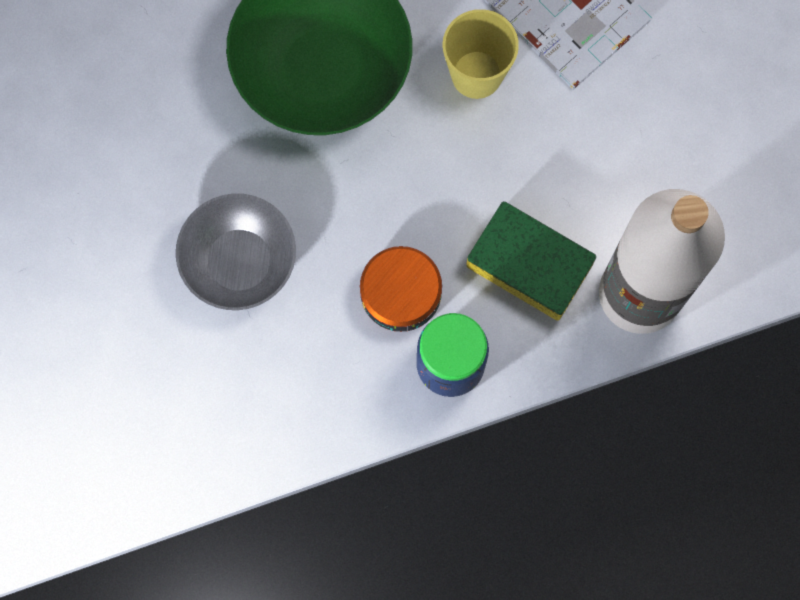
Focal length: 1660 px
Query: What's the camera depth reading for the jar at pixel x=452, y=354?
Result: 5.3 feet
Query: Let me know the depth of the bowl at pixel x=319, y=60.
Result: 5.9 feet
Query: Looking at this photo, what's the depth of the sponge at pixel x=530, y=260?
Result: 5.6 feet
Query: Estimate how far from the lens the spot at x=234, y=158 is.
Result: 5.8 feet
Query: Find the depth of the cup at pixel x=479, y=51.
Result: 5.9 feet
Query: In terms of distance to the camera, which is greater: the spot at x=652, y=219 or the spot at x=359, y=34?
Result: The spot at x=359, y=34
